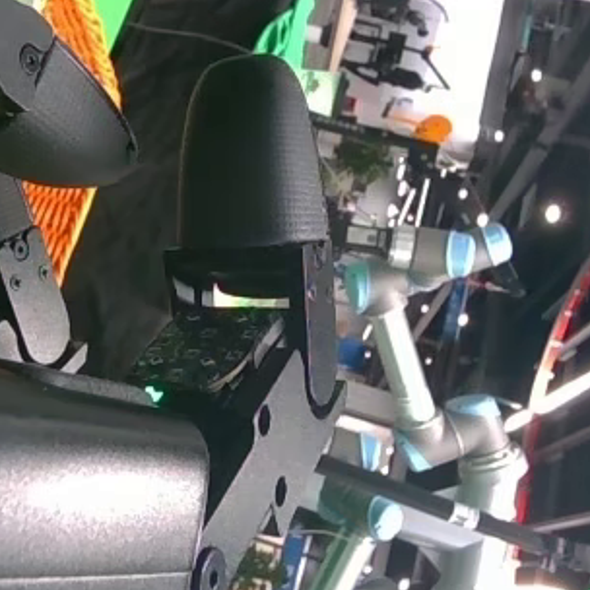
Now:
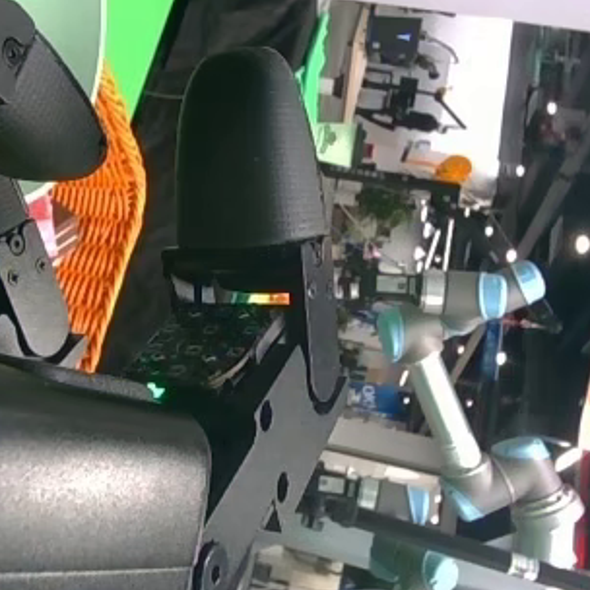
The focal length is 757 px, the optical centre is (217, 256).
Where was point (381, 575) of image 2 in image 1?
[328, 517]
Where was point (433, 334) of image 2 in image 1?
[399, 289]
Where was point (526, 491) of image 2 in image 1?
[475, 447]
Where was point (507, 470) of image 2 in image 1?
[458, 425]
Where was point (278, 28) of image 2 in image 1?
out of view
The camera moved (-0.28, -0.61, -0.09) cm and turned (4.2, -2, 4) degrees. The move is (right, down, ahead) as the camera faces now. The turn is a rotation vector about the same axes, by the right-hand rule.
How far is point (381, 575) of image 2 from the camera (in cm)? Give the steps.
Match in image 1: (328, 517)
Lens distortion: small
With the camera's turn undone = (328, 517) rotated by (-4.2, 2, -4) degrees = (379, 573)
Disparity in x = 379 - 381 = -2 px, too small to triangulate
Depth ≈ 144.2 cm
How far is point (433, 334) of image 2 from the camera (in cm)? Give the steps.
Match in image 1: (399, 289)
Lens distortion: small
With the camera's turn undone = (399, 289) rotated by (-4.2, 2, -4) degrees = (432, 331)
Disparity in y = 331 - 334 = -3 px, too small to triangulate
Depth ≈ 147.8 cm
